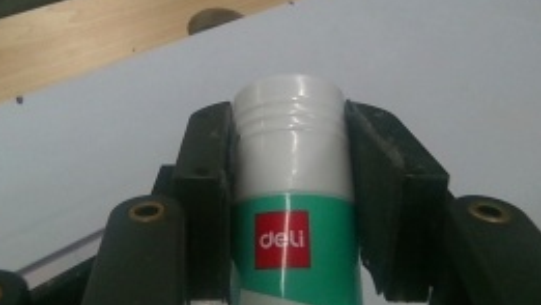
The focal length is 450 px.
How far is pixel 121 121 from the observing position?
255 mm

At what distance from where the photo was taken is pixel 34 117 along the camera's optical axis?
249 millimetres

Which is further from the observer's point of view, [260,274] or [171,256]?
[260,274]

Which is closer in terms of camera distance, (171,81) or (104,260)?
(104,260)

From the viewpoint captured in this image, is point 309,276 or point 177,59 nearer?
point 309,276

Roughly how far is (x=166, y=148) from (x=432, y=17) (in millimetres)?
233

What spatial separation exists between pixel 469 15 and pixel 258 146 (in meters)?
0.325

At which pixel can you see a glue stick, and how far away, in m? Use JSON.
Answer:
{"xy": [297, 229], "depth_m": 0.087}

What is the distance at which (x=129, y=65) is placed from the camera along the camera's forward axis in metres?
0.281

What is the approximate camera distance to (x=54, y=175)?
23.0 centimetres

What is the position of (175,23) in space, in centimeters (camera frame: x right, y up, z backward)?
(-7.3, 9.9, -33.7)

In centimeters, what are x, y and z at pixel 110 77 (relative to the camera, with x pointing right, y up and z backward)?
(-10.0, 4.7, -27.3)

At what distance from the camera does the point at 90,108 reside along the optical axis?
0.844 ft

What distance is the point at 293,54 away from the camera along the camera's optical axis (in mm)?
306

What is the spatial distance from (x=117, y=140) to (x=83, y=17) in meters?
0.136

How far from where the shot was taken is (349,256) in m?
0.089

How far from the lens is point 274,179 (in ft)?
0.302

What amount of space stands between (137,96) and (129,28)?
0.288 feet
